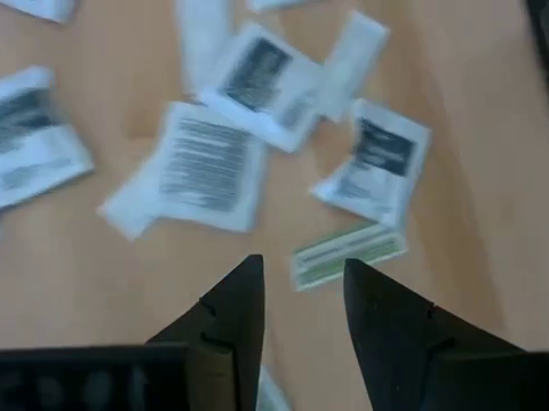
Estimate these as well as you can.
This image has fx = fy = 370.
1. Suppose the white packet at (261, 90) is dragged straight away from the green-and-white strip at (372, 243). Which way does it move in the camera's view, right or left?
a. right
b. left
b.
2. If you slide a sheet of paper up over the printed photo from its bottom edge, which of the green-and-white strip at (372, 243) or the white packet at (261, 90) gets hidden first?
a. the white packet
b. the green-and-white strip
b.
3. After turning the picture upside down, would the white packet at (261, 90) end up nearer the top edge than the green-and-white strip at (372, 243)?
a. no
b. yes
a.
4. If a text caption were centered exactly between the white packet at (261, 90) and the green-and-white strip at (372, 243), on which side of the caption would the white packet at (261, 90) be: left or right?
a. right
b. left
b.
